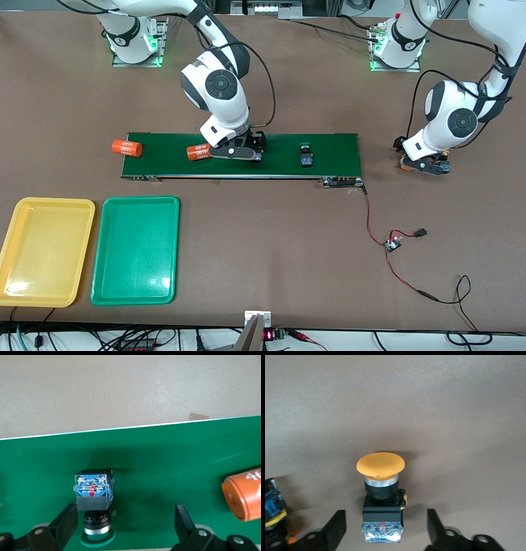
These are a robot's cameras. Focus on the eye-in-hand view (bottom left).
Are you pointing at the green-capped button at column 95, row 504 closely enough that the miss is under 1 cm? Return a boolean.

false

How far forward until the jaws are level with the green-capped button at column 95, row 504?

It's 6 mm.

